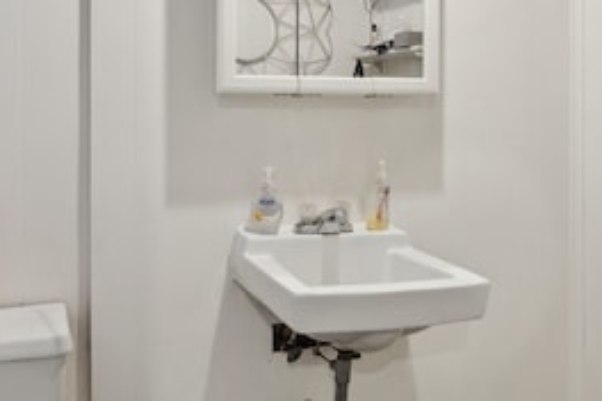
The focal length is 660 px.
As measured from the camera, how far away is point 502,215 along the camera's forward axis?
6.92ft

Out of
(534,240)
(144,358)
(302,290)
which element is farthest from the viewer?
(534,240)

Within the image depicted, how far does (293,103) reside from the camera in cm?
181

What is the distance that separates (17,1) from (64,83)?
9.0 inches

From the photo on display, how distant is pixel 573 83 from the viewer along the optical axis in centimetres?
216

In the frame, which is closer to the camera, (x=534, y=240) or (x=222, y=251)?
(x=222, y=251)

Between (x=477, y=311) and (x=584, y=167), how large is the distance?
2.90 ft

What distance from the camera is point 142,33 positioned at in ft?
5.35

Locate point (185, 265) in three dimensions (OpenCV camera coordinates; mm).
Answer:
(-304, 163, 1749)

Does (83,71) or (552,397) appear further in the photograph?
(552,397)

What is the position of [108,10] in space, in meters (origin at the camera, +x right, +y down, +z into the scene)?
(-0.48, -0.48, 1.59)

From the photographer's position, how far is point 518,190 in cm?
213

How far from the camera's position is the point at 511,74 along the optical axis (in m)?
2.07

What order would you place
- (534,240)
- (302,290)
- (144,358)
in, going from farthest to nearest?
(534,240) → (144,358) → (302,290)

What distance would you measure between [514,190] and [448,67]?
451mm

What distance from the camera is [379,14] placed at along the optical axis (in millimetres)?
1792

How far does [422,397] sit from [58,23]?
1.47 metres

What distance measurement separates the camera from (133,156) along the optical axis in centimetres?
166

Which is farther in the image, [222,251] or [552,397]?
[552,397]

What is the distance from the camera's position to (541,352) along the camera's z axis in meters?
2.22

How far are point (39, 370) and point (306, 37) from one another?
1.02 metres

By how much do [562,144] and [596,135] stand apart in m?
0.11

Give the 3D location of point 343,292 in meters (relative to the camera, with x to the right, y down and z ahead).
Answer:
(0.09, 0.19, 1.43)
